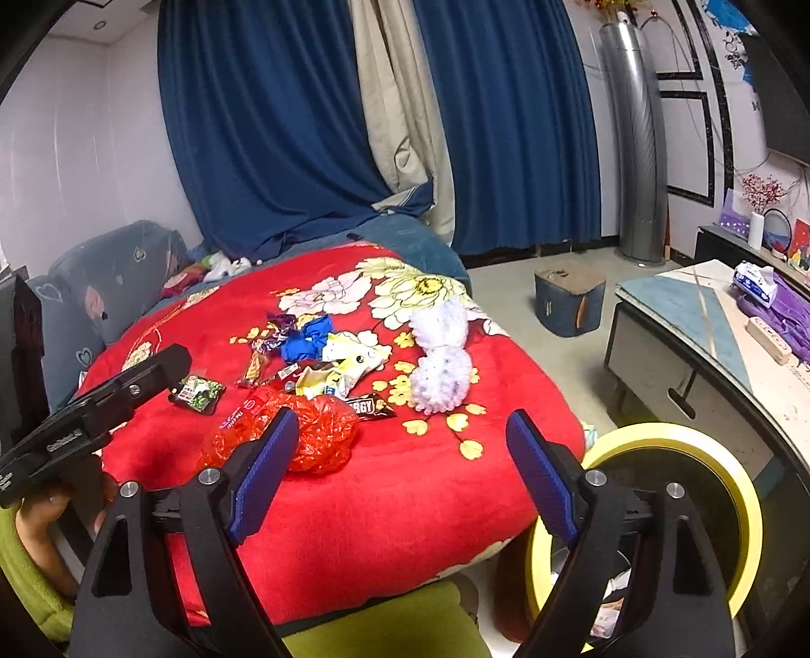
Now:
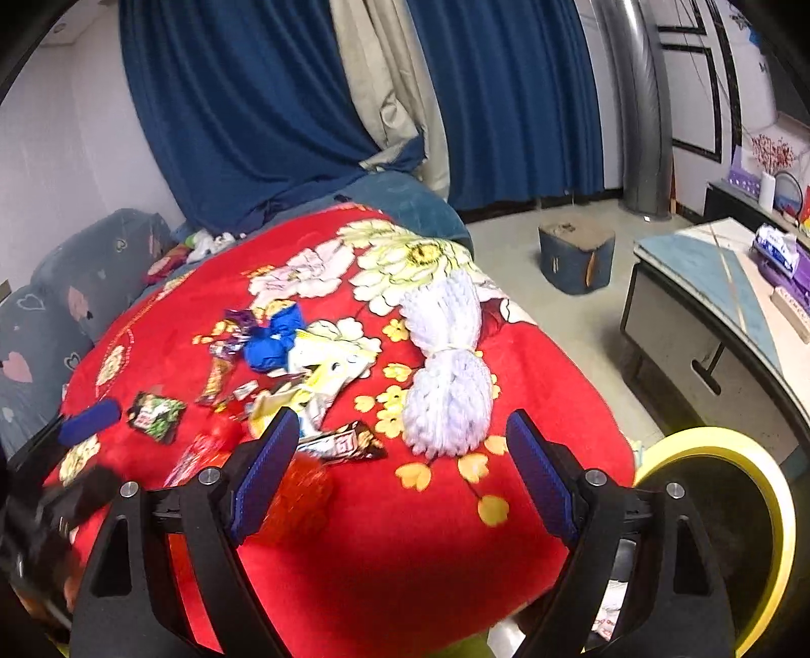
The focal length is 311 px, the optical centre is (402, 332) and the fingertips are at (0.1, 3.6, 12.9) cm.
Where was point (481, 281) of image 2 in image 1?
[471, 307]
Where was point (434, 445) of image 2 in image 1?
[431, 403]
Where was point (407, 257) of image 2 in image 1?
[415, 288]
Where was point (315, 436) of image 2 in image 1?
[344, 400]
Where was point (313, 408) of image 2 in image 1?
[341, 384]
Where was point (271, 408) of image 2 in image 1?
[311, 381]
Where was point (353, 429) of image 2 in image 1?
[372, 397]
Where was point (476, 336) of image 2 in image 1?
[464, 340]
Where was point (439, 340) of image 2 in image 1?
[436, 340]
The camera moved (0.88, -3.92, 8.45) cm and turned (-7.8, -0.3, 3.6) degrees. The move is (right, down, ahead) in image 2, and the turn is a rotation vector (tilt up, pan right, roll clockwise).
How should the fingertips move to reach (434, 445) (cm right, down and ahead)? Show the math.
In image 1: (431, 403)
Lens distortion: small
With the camera's turn undone = (431, 403) rotated by (7.8, 0.3, -3.6) degrees = (435, 358)
Parallax in y = 358 - 445 = -87 px
Pixels from centre = 358 - 332 = 26 px
Depth = (focal length * move down - pixels from centre * move ahead) / parallax = (311 * (-3.92) - 26 * 8.45) / (-87) = (-1219.12 - 219.7) / (-87) = -1438.82 / (-87) = 16.5 cm
Right of the camera: about 1.8 cm
Down from the camera: about 6.3 cm
Offset = (right, down, depth) - fingertips = (1.8, 6.3, 16.5) - (0.1, 3.6, 12.9) = (1.7, 2.7, 3.6) cm
Is that point where the fingertips would close? no
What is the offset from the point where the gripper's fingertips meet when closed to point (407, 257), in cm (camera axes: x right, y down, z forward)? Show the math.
In image 1: (415, 288)
Lens distortion: too large to triangulate
Estimated depth: about 34.5 cm
Right of the camera: about 0.5 cm
Down from the camera: about -8.5 cm
Offset = (right, down, depth) - fingertips = (0.5, -8.5, 34.5) - (0.1, 3.6, 12.9) = (0.4, -12.1, 21.6) cm
Is that point where the fingertips would close? no
